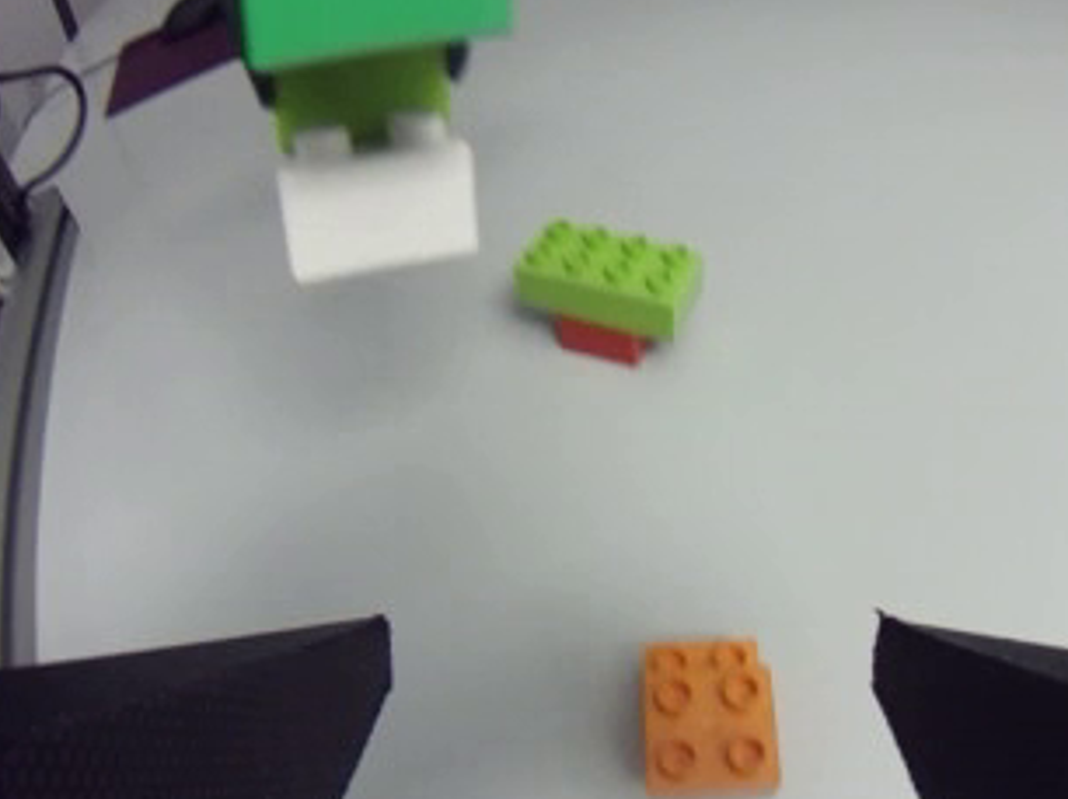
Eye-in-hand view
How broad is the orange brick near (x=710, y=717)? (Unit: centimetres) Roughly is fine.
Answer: 3 cm.
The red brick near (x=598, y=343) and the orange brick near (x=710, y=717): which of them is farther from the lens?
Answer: The red brick.
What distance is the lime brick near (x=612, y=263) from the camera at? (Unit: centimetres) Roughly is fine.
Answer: 28 cm.
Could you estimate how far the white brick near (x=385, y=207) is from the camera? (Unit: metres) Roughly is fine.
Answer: 0.12 m.
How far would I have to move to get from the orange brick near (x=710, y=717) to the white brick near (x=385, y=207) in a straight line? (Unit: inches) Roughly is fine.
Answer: 5 in.
